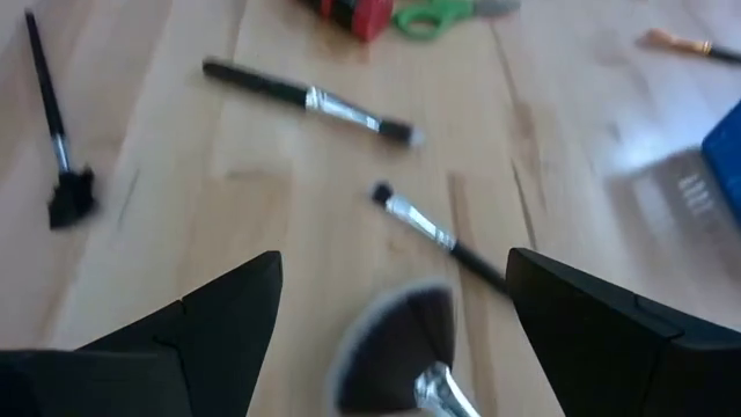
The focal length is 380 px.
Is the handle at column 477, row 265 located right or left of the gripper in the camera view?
right

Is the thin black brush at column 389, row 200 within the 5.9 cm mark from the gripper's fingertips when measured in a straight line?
no

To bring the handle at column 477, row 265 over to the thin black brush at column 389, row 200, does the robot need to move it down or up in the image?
up

